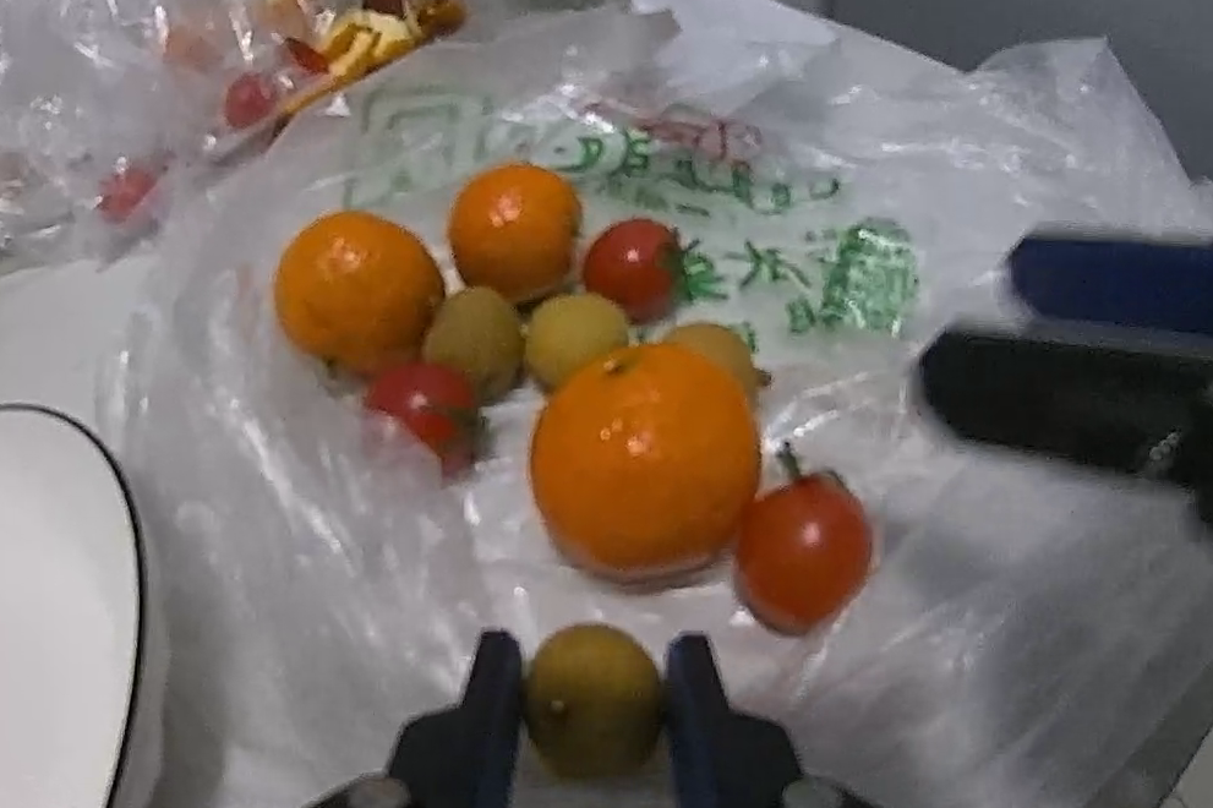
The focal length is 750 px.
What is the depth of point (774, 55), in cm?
21.0
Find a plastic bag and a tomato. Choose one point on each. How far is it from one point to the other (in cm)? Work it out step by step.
Plastic bag: at (1032, 617), depth ≈ 13.2 cm
Tomato: at (808, 534), depth ≈ 12.7 cm
Offset across the image ≈ 5.6 cm
Depth offset = 13.2 − 12.7 = 0.5 cm
Total distance = √(offset across the image² + depth offset²) = √(5.6² + 0.5²) = 5.6 cm
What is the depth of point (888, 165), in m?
0.23
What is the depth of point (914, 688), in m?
0.13
